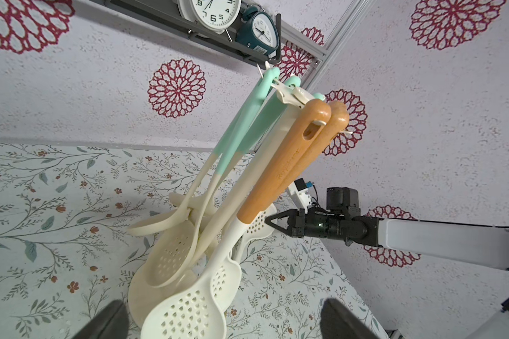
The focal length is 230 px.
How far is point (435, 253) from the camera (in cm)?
40.2
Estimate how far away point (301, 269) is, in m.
0.645
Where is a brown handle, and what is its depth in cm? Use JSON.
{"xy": [316, 111], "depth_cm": 17.1}
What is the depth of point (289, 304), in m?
0.552
